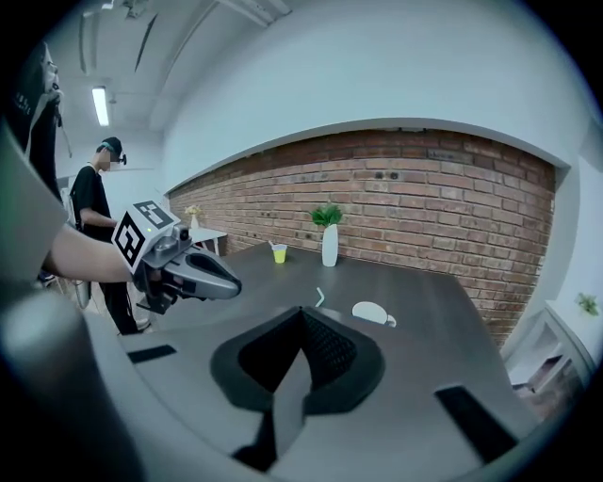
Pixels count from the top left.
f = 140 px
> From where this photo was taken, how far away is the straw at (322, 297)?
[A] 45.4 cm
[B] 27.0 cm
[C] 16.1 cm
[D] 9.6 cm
[A] 45.4 cm
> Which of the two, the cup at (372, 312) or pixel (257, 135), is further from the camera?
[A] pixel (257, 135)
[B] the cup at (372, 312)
[A] pixel (257, 135)
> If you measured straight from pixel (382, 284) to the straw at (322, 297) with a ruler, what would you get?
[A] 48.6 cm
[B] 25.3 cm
[B] 25.3 cm
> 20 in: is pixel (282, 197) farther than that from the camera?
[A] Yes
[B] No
[A] Yes
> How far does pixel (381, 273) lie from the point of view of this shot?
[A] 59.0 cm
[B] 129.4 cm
[A] 59.0 cm
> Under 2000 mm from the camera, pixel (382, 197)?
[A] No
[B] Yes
[B] Yes
